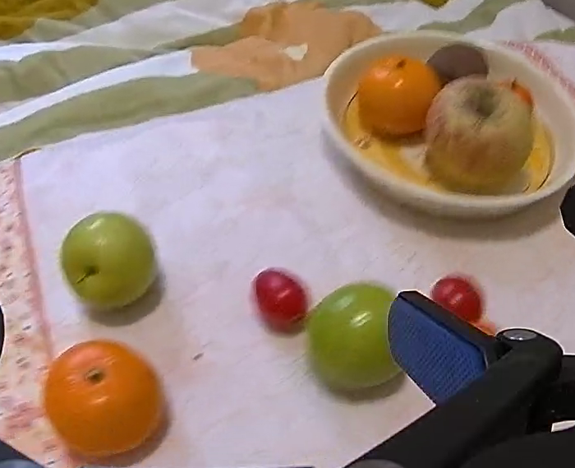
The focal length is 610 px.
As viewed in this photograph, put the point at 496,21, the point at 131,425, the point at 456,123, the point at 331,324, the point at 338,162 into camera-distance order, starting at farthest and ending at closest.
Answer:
the point at 496,21, the point at 338,162, the point at 456,123, the point at 331,324, the point at 131,425

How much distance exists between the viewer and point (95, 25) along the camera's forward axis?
2.799ft

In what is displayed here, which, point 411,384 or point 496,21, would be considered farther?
point 496,21

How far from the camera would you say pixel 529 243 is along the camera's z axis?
0.381 meters

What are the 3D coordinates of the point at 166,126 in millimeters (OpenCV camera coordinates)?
(-92, -82, 458)

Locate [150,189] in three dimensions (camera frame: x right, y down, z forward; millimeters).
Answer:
(-92, -29, 408)

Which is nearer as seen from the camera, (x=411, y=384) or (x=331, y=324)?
(x=331, y=324)

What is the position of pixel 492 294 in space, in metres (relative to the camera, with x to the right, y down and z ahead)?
(0.123, 0.038, 0.355)

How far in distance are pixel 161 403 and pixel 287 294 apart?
88 millimetres

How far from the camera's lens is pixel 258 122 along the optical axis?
0.455 metres

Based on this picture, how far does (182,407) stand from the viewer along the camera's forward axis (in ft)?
0.998

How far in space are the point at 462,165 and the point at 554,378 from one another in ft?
0.952

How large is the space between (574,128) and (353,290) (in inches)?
9.22

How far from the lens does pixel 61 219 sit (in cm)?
38.6

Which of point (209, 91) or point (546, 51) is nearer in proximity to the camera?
point (546, 51)

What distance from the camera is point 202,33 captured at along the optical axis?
86.0cm

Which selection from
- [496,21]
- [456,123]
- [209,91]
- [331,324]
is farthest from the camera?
[496,21]

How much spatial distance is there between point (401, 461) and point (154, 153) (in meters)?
0.387

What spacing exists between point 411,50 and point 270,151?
0.155 metres

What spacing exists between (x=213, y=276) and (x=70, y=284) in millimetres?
85

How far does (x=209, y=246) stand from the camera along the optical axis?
1.234ft

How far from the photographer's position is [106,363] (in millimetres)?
271

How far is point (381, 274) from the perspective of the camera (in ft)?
1.194
